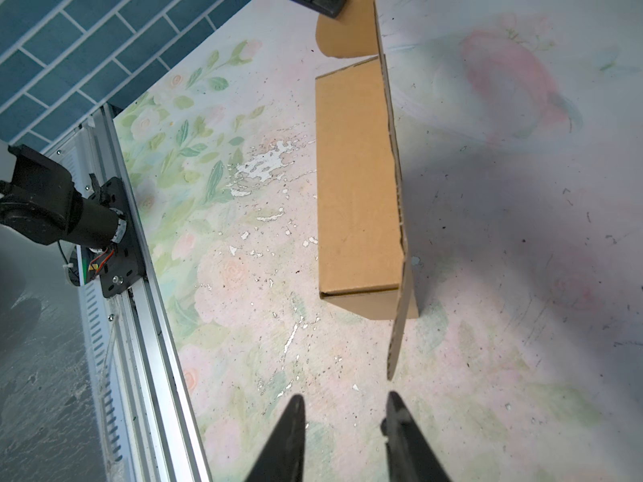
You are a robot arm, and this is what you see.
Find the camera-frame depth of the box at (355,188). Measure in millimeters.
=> That's 160 mm.
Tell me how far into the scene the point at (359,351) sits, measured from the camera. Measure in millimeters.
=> I'd say 278 mm.
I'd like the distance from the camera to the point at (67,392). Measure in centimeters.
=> Looks like 40 cm.
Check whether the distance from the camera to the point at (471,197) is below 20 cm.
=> nope
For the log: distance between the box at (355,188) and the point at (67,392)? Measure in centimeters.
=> My estimate is 50 cm.
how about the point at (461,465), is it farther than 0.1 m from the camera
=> yep
